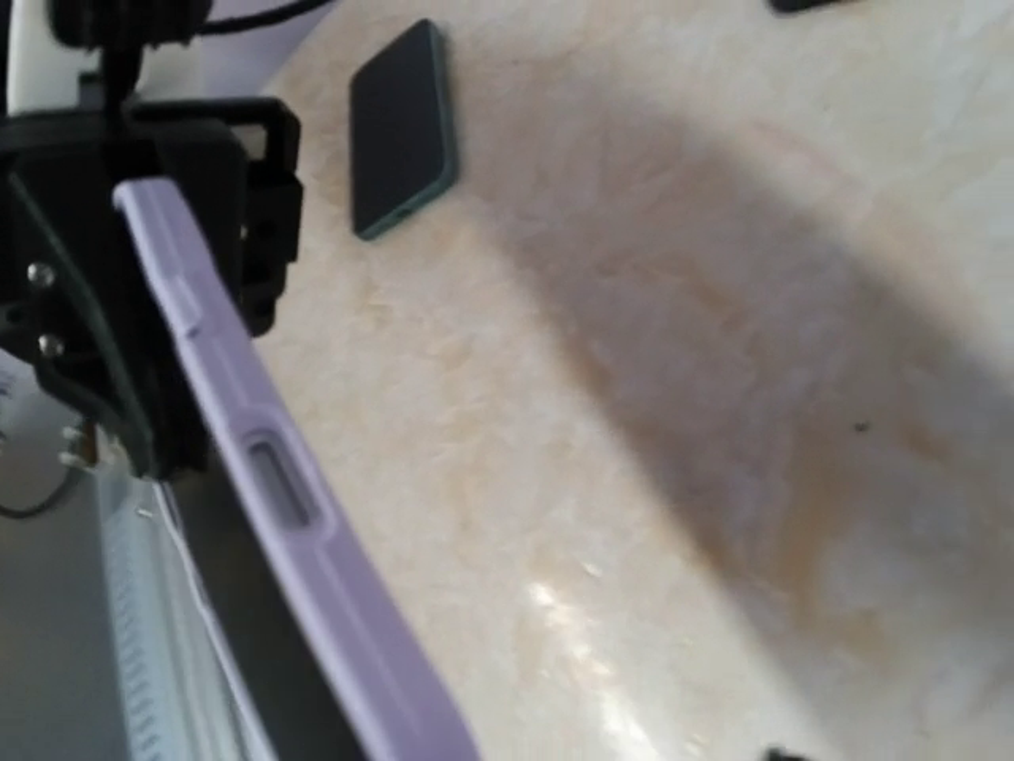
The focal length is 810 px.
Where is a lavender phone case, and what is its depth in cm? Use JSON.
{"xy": [400, 709], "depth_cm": 8.6}
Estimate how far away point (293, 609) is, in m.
0.096
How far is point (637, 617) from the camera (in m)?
0.255
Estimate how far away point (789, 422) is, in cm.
24.8
